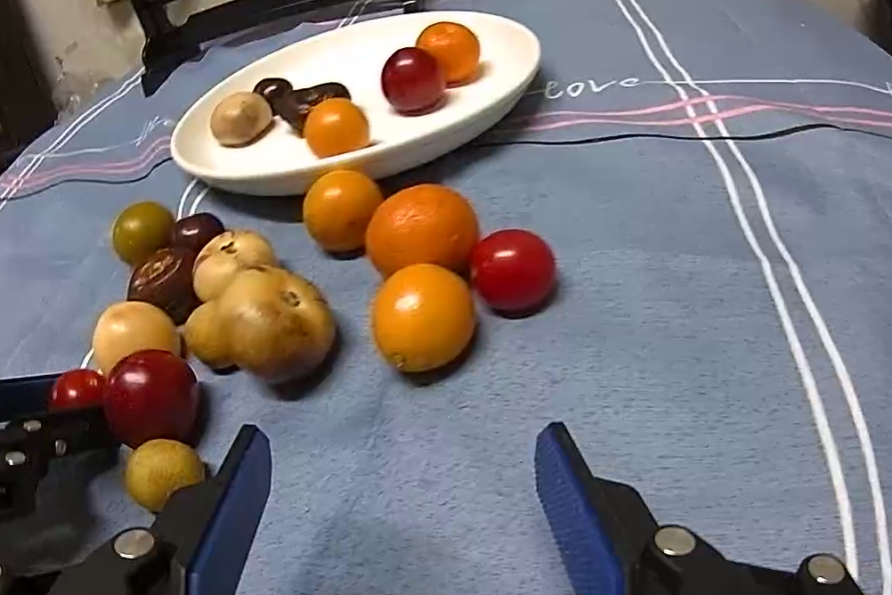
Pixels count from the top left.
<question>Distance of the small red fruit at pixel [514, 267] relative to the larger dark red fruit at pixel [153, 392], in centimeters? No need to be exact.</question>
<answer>14</answer>
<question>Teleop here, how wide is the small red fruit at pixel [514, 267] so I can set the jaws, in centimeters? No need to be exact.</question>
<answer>3</answer>
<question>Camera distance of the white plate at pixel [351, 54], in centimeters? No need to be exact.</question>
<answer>43</answer>
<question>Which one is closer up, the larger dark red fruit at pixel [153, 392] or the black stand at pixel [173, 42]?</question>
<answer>larger dark red fruit</answer>
